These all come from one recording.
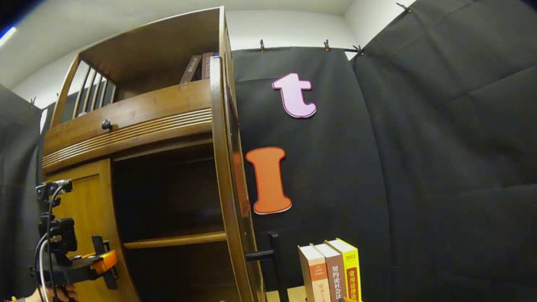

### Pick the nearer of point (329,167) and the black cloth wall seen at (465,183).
The black cloth wall seen at (465,183)

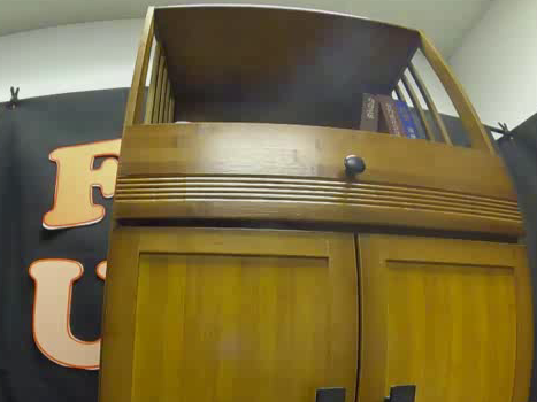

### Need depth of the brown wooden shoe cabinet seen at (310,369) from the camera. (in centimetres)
Around 35.8 centimeters

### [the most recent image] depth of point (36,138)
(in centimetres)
Around 101.8 centimeters

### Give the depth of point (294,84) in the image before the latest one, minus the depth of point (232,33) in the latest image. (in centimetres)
40.4 centimeters

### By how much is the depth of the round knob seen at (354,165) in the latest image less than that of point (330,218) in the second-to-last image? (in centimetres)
53.0 centimeters

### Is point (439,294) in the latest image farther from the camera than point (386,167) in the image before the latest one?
No

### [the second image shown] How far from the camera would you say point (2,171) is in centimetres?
Around 94.3 centimeters

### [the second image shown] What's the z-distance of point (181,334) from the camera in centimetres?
Around 35.5 centimeters

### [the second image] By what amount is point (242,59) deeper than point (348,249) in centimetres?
Around 44.0 centimeters

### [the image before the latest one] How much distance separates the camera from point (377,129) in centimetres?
Around 110.9 centimeters

